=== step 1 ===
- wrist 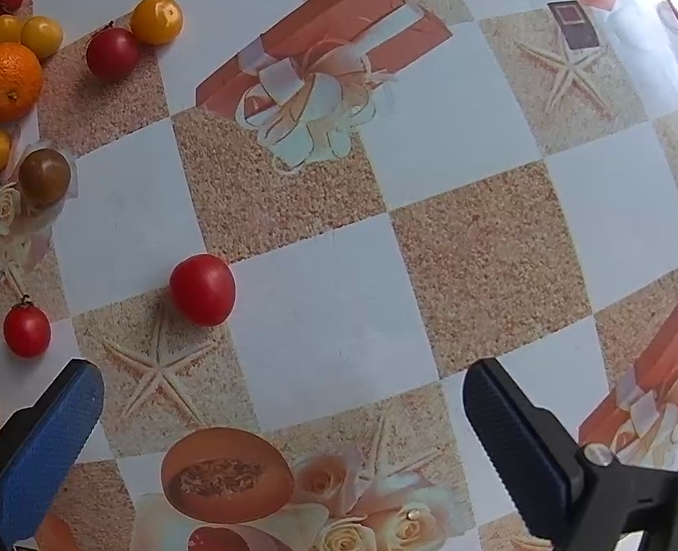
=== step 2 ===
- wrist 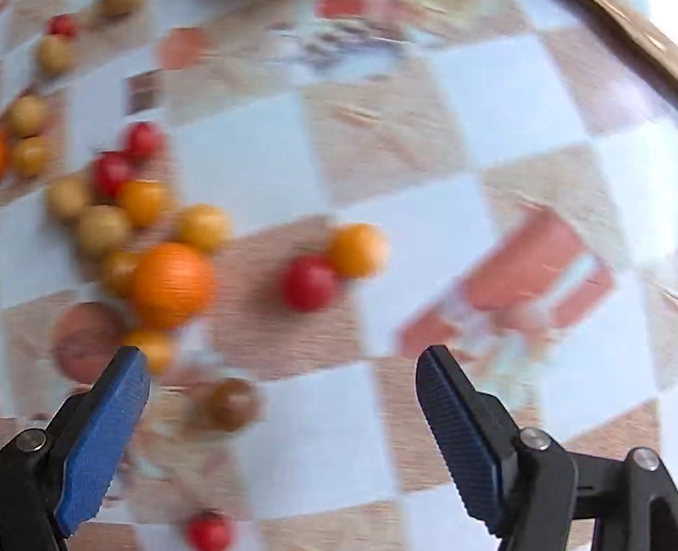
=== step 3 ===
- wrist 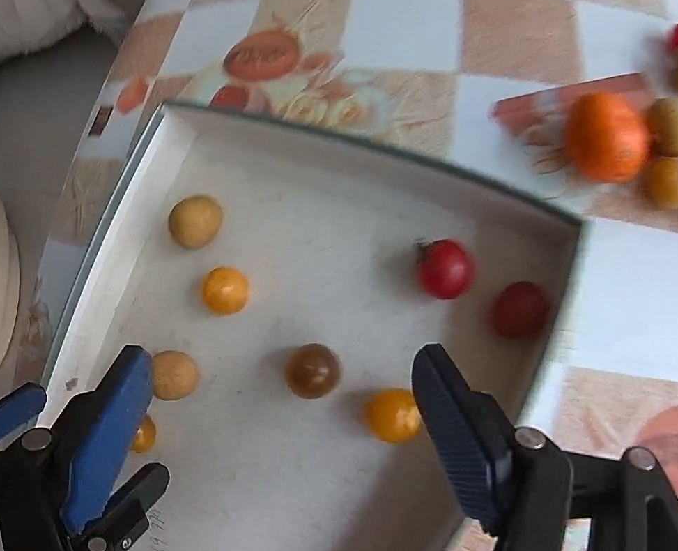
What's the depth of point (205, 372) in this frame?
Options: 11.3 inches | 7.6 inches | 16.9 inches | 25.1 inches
7.6 inches
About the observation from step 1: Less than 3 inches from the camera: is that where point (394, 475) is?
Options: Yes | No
No
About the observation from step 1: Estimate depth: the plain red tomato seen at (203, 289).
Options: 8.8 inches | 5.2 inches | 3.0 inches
5.2 inches
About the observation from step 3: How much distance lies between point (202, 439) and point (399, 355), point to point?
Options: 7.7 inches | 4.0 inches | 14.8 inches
4.0 inches
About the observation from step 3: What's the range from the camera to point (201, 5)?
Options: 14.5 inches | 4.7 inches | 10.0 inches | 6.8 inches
10.0 inches
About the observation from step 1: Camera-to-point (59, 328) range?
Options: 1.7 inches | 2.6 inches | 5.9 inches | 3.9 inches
5.9 inches
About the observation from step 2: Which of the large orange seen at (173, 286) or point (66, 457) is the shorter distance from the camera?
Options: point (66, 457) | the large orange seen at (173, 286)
point (66, 457)
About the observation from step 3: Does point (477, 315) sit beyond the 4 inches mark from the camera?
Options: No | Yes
Yes
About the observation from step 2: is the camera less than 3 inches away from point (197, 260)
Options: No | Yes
No
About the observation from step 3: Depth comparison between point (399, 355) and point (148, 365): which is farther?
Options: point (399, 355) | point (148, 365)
point (399, 355)
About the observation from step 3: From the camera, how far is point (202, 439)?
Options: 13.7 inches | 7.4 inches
7.4 inches
